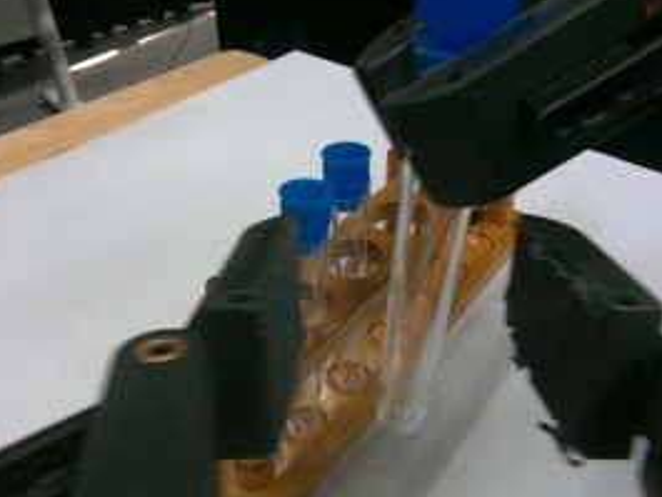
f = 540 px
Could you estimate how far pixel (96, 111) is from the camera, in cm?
50.6 centimetres

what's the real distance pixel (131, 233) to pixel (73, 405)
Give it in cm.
12.2 centimetres

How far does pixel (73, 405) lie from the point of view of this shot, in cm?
25.1 centimetres

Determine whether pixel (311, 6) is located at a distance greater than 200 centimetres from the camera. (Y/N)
N

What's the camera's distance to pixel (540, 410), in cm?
24.7 centimetres

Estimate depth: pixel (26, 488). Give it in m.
0.064 metres

